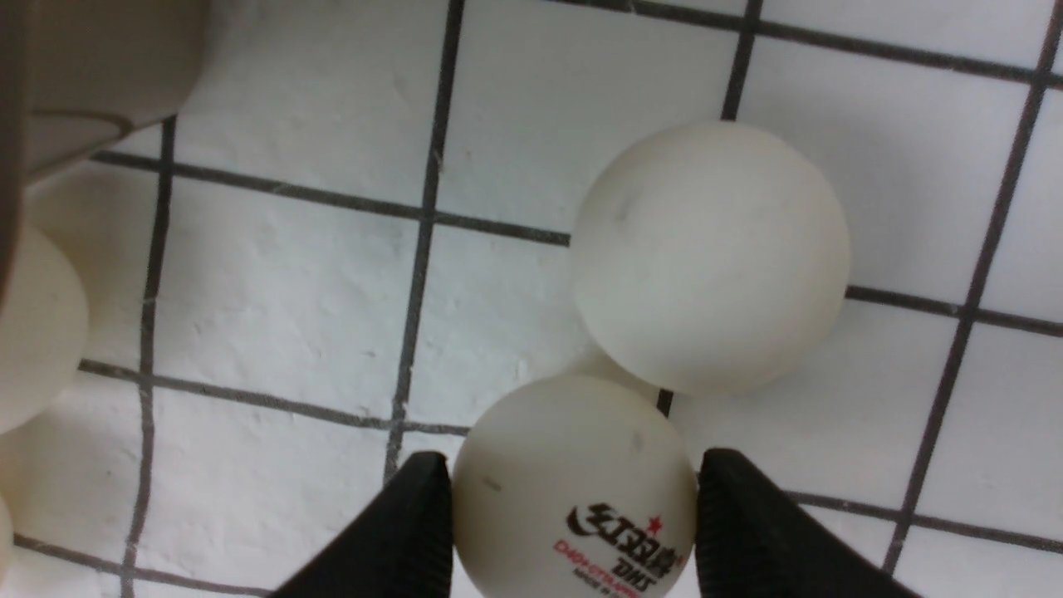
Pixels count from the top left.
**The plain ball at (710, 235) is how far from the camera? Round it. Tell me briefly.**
The plain ball at (710, 235) is at a depth of 10cm.

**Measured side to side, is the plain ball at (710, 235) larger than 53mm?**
Nope.

